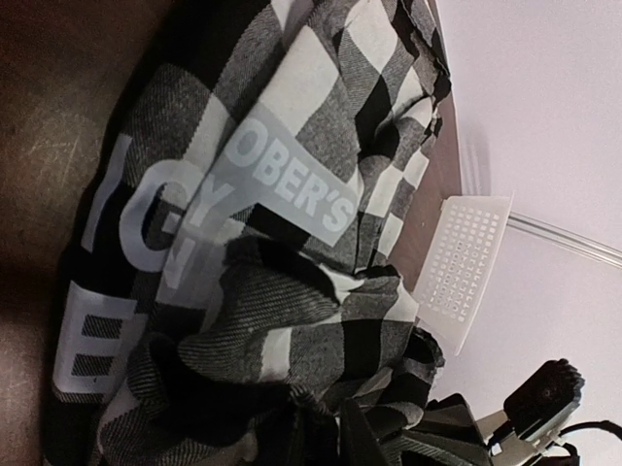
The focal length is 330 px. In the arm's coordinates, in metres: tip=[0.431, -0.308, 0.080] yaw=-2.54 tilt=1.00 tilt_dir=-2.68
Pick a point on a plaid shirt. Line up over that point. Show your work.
Plaid shirt: at (227, 335)
Spot straight below the gripper: (182, 323)
Offset right in the picture ~ -0.008 m (measured parallel to the ground, though from here the point appears right of the landing spot)
Offset up in the picture ~ 0.026 m (measured parallel to the ground, though from here the point appears below the landing spot)
Picture right, in the arm's axes = (cos(yaw), sin(yaw)) = (cos(-2.54), sin(-2.54)) = (-0.824, -0.566)
Picture up, in the arm's axes = (-sin(yaw), cos(yaw)) = (0.566, -0.824)
Move = offset right * picture right + offset up * picture up = -0.008 * (-0.824, -0.566) + 0.026 * (0.566, -0.824) = (0.021, -0.017) m
Target = tip + move = (0.431, -0.308) + (0.021, -0.017) = (0.452, -0.325) m
Length of the move = sqrt(0.021**2 + (-0.017)**2) = 0.027 m
Lined up before the move (within 0.02 m)? 0.027 >= 0.02, so no
